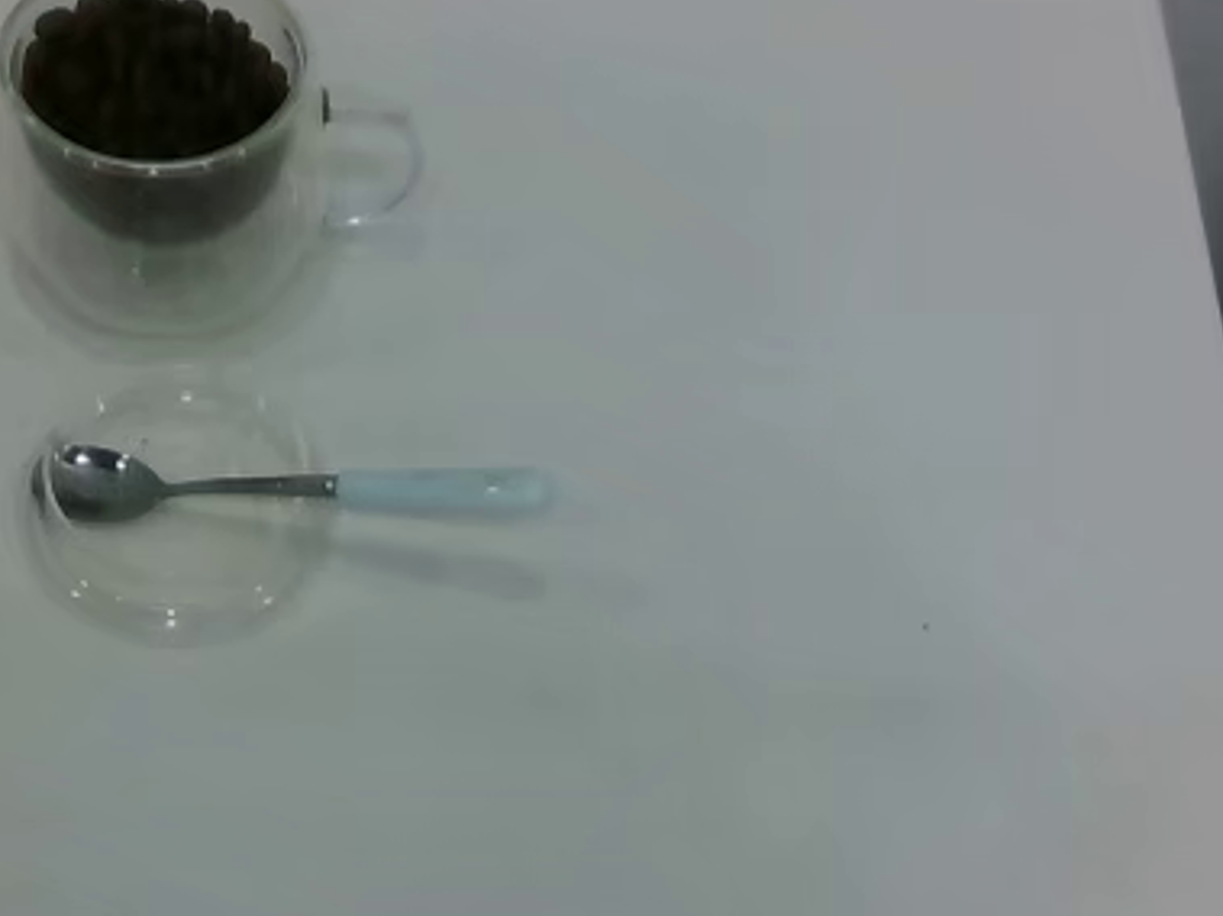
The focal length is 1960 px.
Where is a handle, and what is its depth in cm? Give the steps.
Position in the image: (479, 495)
Opposite edges: (337, 491), (550, 491)
Size in the image = 550 - 337 = 213 px
Actual size ≈ 6.1 cm
Depth = focal length · actual size / size in the image = 1960 · 6.1 / 213 = 56.1 cm
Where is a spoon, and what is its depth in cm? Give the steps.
Position in the image: (101, 482)
Opposite edges: (33, 482), (550, 482)
Size in the image = 550 - 33 = 517 px
Actual size ≈ 14.8 cm
Depth = focal length · actual size / size in the image = 1960 · 14.8 / 517 = 56.1 cm
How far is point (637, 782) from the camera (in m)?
0.522
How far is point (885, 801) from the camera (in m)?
0.523
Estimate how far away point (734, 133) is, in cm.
64.0
